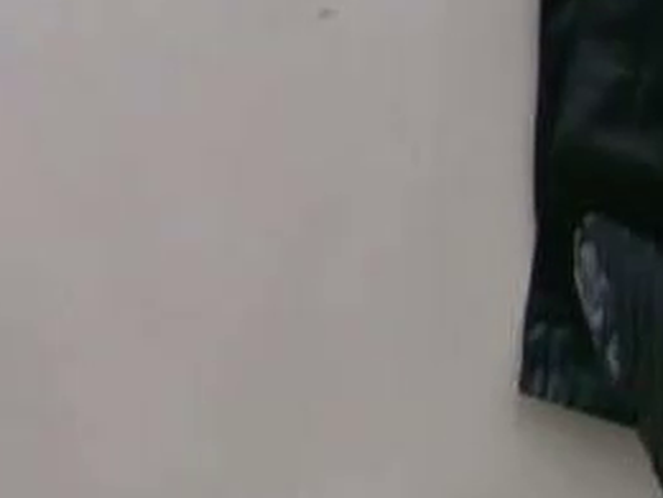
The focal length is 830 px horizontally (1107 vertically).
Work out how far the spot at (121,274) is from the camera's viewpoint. approximately 45.7 cm
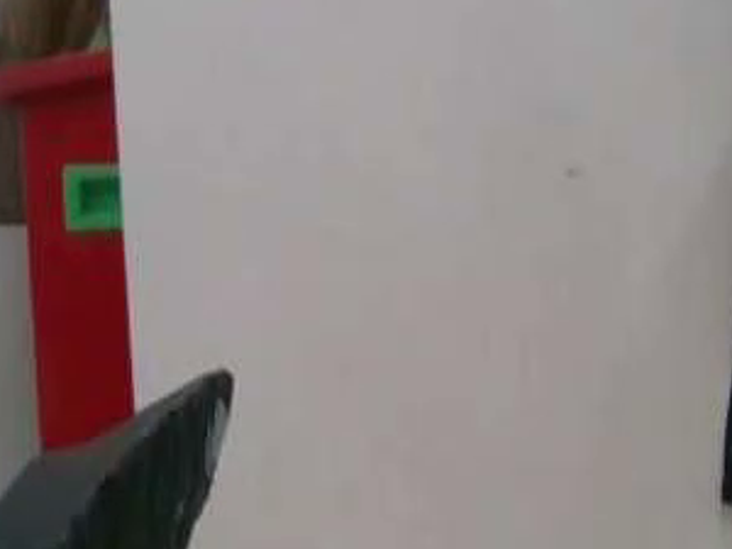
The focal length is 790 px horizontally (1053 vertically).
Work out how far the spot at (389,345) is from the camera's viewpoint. approximately 46.8 cm
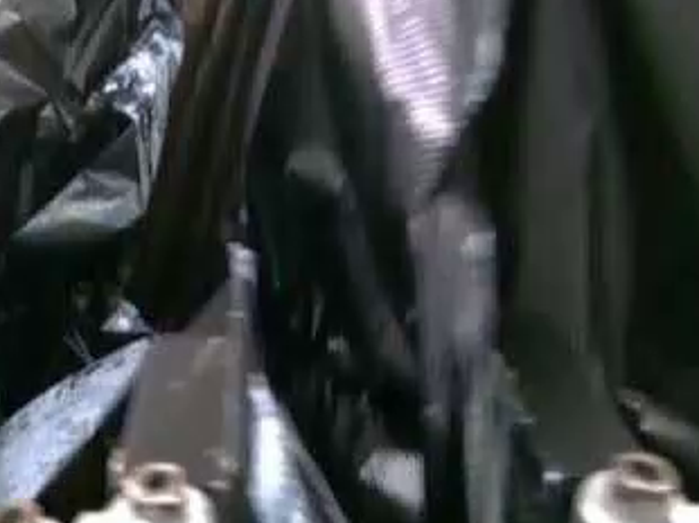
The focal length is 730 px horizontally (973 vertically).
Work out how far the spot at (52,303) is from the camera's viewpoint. approximately 20.2 cm
